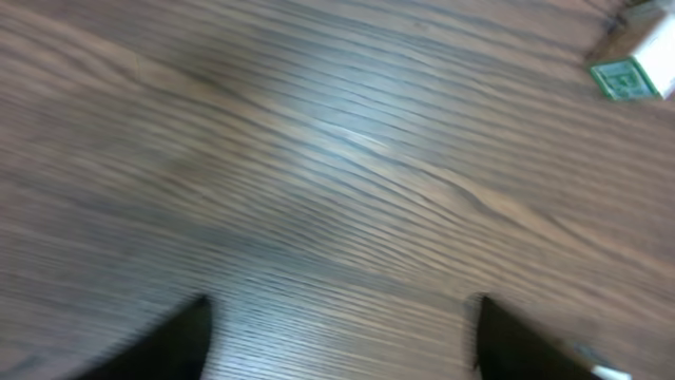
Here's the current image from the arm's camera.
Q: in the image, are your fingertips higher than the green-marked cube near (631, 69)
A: no
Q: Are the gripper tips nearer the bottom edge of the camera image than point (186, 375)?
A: no
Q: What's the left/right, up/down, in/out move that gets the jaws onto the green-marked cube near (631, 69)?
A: 160 mm to the right, 51 mm up, 125 mm forward
